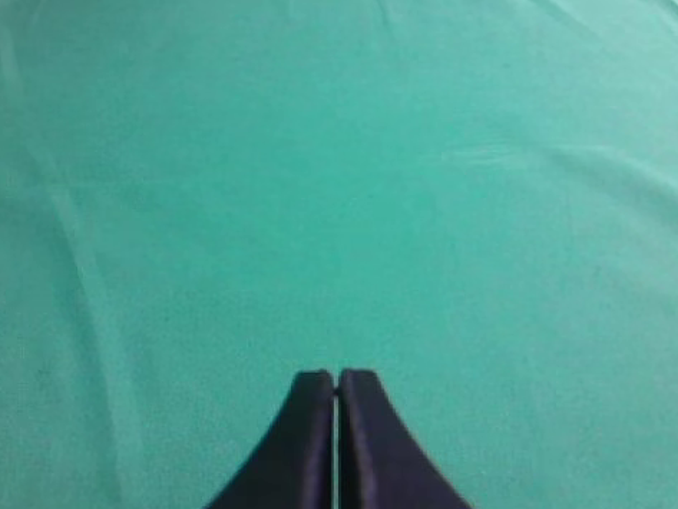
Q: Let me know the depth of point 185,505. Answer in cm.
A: 25 cm
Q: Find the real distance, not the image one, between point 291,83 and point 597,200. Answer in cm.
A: 20 cm
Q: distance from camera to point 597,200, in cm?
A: 36 cm
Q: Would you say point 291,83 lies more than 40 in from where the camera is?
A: no
